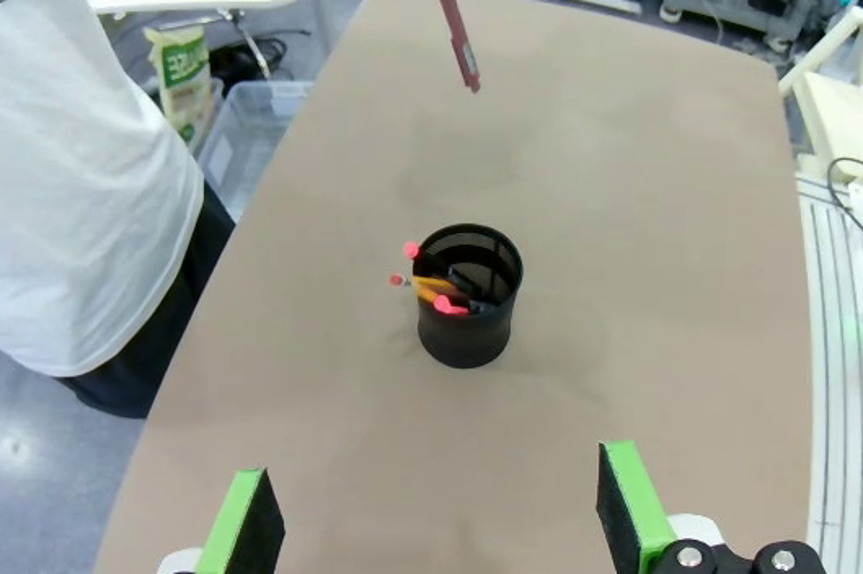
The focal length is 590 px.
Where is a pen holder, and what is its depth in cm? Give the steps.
Position in the image: (485, 264)
Opposite edges: (468, 224), (468, 367)
Apparent size = 367 - 224 = 143 px
True size ~ 12.1 cm
Distance = focal length * true size / apparent size = 590 * 12.1 / 143 = 49.9 cm
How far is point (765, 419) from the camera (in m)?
0.477
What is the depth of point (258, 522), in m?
0.127
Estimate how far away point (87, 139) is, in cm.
50.3
